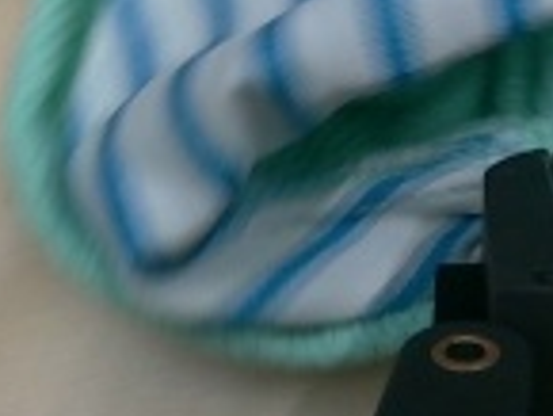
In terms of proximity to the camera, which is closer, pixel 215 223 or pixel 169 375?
pixel 215 223

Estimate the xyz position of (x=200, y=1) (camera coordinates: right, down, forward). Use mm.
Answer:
(-10, -27, 114)

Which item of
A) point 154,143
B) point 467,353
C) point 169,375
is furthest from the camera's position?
point 169,375

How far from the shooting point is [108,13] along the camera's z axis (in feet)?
0.399

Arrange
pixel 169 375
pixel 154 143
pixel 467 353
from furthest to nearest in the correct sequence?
1. pixel 169 375
2. pixel 154 143
3. pixel 467 353

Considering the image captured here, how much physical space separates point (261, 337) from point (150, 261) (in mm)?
16

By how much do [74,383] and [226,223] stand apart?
1.54 inches

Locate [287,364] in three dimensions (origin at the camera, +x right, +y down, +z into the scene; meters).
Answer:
(0.002, 0.019, 0.105)

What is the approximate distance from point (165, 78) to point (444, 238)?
0.129 ft

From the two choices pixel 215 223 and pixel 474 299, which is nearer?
pixel 474 299

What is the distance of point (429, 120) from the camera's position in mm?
113

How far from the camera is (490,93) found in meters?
0.112

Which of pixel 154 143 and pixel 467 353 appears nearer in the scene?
pixel 467 353

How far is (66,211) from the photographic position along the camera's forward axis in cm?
12.8

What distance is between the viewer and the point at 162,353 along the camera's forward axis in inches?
5.02

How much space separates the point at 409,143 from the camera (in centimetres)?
11.2

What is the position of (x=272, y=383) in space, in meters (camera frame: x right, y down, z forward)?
(0.000, 0.022, 0.108)

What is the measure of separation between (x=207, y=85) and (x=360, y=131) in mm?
23

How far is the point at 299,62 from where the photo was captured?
0.337 feet

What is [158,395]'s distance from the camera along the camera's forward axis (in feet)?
0.418

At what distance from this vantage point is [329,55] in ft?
0.348

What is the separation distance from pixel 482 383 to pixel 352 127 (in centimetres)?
5.5
